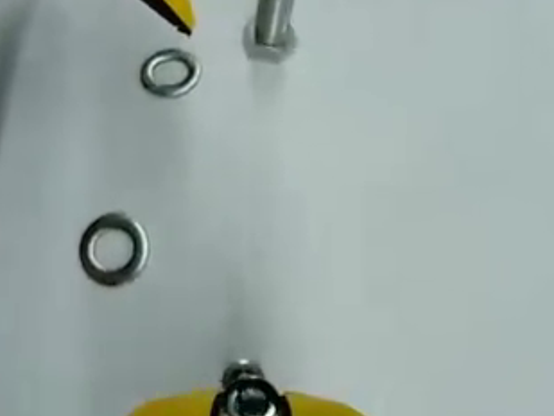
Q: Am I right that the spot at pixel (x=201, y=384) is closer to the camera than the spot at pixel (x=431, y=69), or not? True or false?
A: True
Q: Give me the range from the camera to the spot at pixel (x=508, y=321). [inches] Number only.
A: 7.6
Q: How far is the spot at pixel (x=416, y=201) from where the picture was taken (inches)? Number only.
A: 8.1
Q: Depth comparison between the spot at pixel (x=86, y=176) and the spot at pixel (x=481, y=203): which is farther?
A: spot at pixel (x=481, y=203)
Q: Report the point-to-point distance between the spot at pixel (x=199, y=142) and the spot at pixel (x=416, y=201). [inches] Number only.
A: 4.9
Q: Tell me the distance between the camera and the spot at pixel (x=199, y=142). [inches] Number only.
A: 7.8
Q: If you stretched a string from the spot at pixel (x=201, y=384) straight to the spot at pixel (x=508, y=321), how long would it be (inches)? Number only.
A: 7.1
